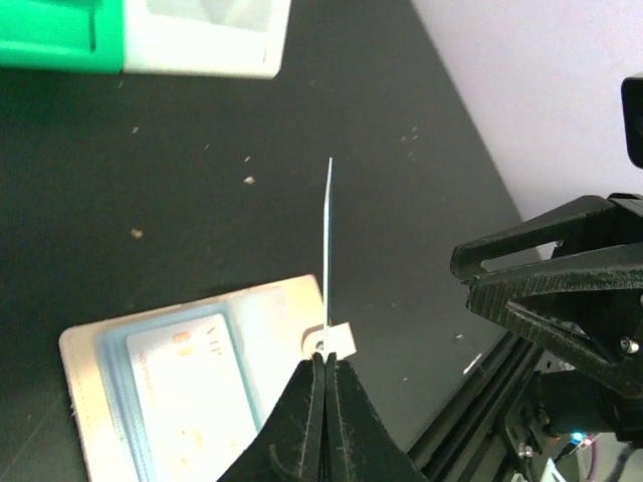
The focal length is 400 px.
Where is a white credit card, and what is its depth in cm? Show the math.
Position in the image: (193, 397)
Endpoints: (142, 414), (244, 390)
Size in pixels = sqrt((244 - 142)^2 + (414 - 390)^2) = 105 px
True size ≈ 5.2 cm
Distance from the camera = focal length * true size / size in pixels = 400 * 5.2 / 105 = 19.8 cm
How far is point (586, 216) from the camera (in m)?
0.185
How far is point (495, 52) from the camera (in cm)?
66.8
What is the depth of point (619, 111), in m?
0.579
